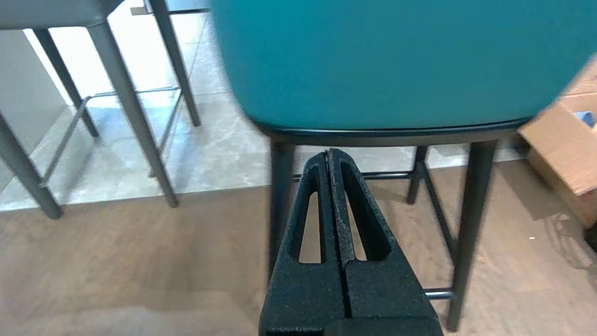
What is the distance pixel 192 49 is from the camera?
1.799 m

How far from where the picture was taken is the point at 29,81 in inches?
48.75

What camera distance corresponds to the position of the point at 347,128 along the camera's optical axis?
1.101 ft

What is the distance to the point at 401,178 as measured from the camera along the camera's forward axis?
88.6cm

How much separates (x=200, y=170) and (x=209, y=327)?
0.522 metres

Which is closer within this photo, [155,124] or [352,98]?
[352,98]

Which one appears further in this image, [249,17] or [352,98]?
[352,98]

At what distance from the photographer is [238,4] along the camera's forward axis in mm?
252

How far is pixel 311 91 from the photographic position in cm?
30.3

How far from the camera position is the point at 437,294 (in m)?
0.637

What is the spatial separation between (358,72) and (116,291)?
31.96 inches

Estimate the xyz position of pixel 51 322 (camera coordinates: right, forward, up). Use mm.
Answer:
(-564, 755, -352)

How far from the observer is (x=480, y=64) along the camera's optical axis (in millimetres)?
275

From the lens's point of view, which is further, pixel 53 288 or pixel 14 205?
pixel 14 205

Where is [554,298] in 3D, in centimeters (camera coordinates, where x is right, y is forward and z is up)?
(58.8, 74.9, -30.0)

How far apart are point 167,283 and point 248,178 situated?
0.389 m

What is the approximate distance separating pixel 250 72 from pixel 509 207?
0.932m

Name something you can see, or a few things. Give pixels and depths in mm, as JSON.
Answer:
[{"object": "cardboard box", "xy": [565, 156], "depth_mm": 844}]
